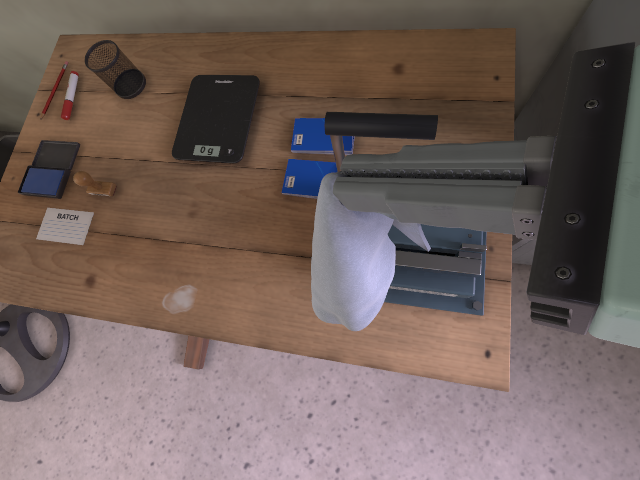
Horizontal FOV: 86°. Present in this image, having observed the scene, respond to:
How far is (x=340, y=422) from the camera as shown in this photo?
4.148 feet

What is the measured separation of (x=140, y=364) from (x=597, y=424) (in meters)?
1.721

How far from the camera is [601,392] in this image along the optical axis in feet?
3.799

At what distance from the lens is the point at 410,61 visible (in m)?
0.735

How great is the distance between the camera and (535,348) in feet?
4.016

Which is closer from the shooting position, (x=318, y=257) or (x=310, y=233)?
(x=318, y=257)

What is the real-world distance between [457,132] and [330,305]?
0.502m

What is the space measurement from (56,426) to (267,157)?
5.110 feet

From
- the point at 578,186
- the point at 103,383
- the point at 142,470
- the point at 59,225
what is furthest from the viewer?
the point at 103,383

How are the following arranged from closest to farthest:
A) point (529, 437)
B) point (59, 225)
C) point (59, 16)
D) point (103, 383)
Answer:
point (59, 225)
point (59, 16)
point (529, 437)
point (103, 383)

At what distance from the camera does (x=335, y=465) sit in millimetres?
1230

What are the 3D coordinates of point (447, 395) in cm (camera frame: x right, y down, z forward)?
(46.1, 56.2, 123.0)

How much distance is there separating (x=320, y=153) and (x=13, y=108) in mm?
1821

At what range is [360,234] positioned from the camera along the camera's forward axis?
0.259 metres

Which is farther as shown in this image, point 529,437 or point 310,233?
point 529,437

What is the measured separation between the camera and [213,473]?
128.9 cm

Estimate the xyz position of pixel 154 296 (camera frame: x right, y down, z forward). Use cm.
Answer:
(-33.5, 11.4, 68.9)

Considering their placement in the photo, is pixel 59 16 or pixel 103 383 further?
pixel 103 383

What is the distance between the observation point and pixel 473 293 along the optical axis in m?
0.546

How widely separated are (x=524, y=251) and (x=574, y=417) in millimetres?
596

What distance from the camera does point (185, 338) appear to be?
1445mm

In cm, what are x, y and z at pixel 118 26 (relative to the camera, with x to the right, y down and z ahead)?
(-61.6, -65.2, 104.0)

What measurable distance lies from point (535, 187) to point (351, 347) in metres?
0.509
